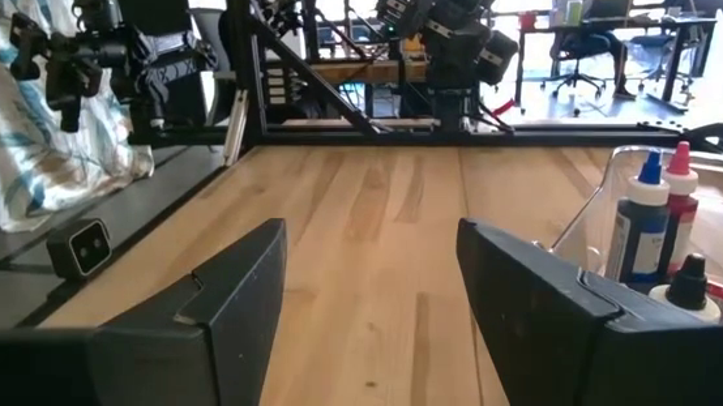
Question: Is the white cap at (649, 195) left or right of the robot hand?
Answer: Right.

Question: How big is the sideways gap from the hand to the red bottle at (680, 178), and which way?
Answer: Right by 257 mm.

Question: L/R offset to the blue-labelled bottle at (640, 227) from the tips?
Answer: Right by 226 mm.

